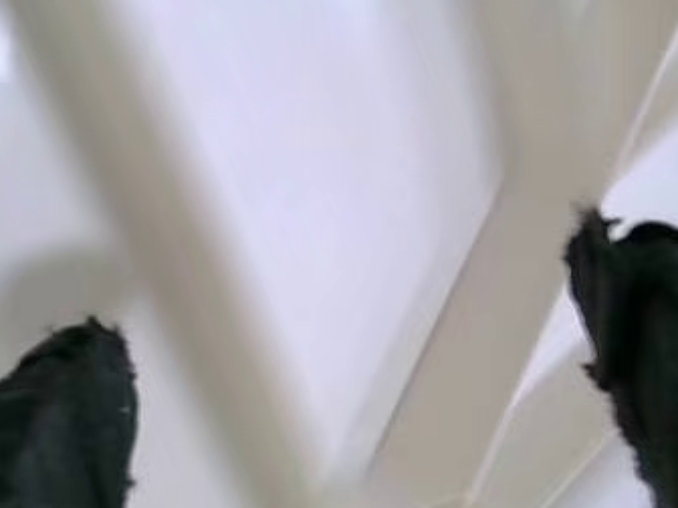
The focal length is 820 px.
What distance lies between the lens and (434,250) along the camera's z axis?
18.2 cm

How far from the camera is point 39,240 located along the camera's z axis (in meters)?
0.122

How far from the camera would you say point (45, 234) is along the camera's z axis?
122 mm

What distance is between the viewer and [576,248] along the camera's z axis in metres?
0.102

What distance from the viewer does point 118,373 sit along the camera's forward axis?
9.7cm

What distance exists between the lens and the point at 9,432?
7.3 cm

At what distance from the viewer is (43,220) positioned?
4.79 inches

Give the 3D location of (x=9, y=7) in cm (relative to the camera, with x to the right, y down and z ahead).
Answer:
(-4.7, -3.5, 11.1)

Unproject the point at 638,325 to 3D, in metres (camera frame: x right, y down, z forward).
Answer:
(0.033, 0.008, 0.093)

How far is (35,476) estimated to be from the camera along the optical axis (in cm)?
7.1

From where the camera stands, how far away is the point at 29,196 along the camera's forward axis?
0.120 metres

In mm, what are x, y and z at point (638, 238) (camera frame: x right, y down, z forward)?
(35, -2, 97)
